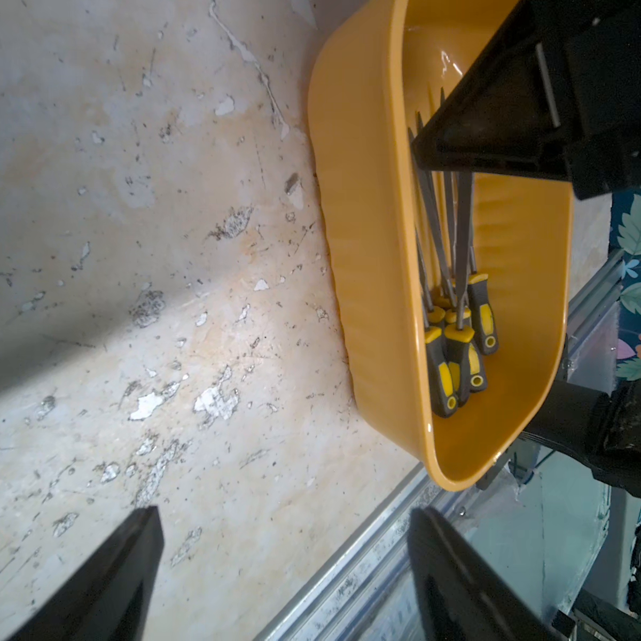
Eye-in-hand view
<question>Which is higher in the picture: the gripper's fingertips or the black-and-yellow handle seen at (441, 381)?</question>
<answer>the black-and-yellow handle seen at (441, 381)</answer>
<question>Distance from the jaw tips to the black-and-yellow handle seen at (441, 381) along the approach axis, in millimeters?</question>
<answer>137</answer>
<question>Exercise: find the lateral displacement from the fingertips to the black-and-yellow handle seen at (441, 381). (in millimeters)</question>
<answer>right: 101</answer>
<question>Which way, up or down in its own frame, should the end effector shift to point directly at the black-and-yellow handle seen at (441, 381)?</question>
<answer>down</answer>
